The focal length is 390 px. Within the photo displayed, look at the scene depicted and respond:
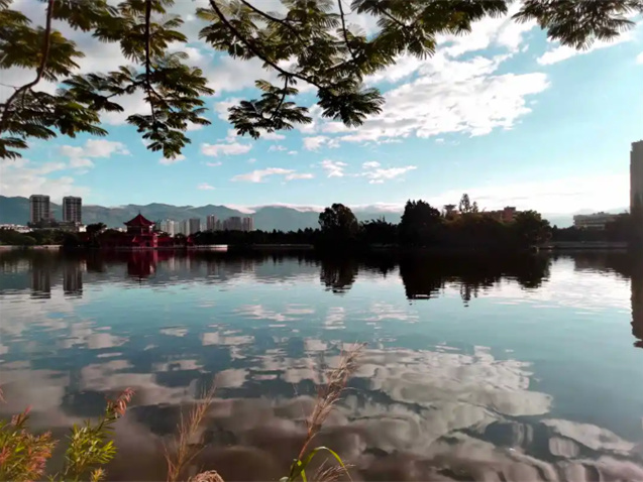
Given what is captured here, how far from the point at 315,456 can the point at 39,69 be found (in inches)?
202

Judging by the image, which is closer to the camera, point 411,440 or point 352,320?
point 411,440

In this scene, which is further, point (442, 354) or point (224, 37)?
point (442, 354)

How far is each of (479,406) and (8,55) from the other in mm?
7521

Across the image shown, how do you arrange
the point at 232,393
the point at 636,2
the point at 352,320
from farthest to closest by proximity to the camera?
1. the point at 352,320
2. the point at 232,393
3. the point at 636,2

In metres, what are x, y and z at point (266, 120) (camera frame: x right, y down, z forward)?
(-0.81, -1.79, 5.78)

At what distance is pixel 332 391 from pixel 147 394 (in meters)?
6.05

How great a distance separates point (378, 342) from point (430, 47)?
7691mm

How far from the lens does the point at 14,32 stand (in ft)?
11.5

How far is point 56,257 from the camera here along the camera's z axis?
5727 cm

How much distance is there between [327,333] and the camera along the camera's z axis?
37.9 ft

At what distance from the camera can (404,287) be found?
2198cm

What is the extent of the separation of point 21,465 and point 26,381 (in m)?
6.54

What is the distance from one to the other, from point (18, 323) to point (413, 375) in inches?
501

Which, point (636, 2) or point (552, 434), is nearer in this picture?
point (636, 2)

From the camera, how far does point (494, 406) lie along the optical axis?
6.32m

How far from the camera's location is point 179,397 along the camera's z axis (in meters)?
6.71

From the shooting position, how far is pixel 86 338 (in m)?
10.9

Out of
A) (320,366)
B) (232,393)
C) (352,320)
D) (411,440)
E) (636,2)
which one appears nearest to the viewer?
(636,2)

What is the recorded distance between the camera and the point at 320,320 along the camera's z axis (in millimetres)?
13406

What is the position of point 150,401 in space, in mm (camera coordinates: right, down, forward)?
(-2841, 2682, 6508)

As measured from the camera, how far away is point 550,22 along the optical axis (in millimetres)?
4625

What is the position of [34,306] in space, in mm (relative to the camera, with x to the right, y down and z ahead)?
(-11814, 2683, 16111)
